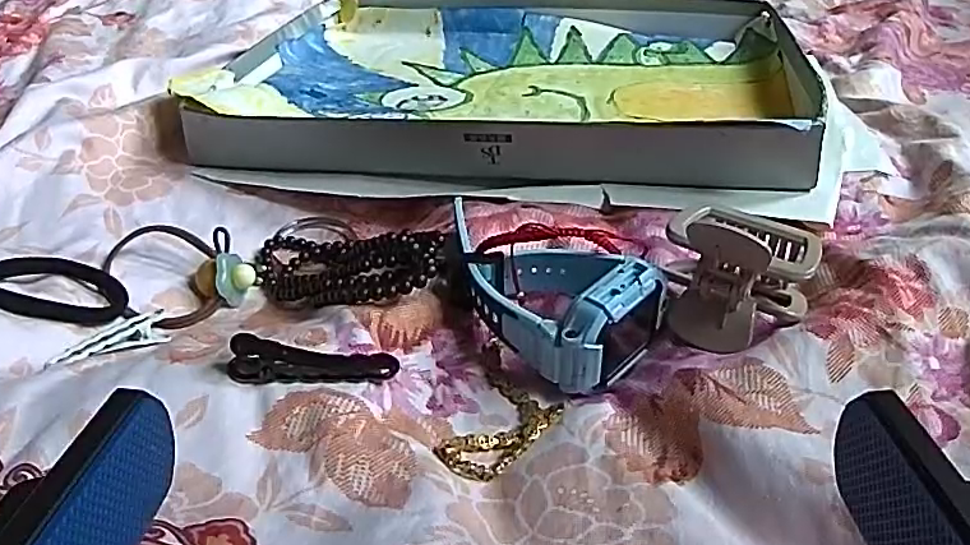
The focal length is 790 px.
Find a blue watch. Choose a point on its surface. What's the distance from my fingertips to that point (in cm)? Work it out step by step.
Where the fingertips would meet: at (502, 388), depth ≈ 12.9 cm
Blue watch: at (615, 310), depth ≈ 26.1 cm
Ahead = object depth − fingertip depth = 26.1 − 12.9 = 13.2 cm
Right of the fingertips ≈ 3.9 cm
Down from the fingertips ≈ 1.0 cm
Distance = √(ahead² + right² + down²) = √(13.2² + 3.9² + 1.0²) = 13.8 cm
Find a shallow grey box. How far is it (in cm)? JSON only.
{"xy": [771, 155], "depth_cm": 36.1}
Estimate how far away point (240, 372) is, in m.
0.251
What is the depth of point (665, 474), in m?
0.230
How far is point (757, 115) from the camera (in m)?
0.450
